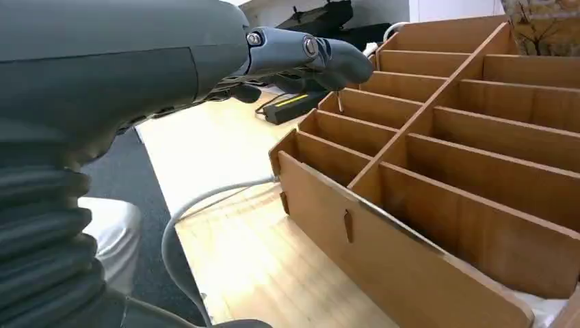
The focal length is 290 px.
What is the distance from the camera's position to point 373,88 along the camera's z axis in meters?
0.254

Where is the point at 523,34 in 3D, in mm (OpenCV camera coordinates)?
(132, -76, 167)

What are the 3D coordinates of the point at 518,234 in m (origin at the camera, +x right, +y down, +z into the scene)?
(0.091, 0.028, 0.118)

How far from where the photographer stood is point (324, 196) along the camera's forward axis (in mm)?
196

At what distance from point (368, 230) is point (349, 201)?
1.9 centimetres

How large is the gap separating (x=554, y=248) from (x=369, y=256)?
0.283ft

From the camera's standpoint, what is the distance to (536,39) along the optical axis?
163mm

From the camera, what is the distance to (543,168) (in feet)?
0.402

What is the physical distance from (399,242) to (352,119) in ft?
0.350

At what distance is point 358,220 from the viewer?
6.60 inches

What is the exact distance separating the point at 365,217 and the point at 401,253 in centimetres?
2.6

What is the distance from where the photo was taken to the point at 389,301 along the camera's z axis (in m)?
0.173

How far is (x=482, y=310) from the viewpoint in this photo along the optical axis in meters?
0.113

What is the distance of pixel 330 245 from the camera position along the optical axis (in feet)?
0.723

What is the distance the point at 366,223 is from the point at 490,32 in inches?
6.39

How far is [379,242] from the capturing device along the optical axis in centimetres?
15.7

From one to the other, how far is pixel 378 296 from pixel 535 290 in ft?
0.274

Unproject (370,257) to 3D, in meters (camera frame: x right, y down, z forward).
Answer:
(0.045, 0.055, 0.174)
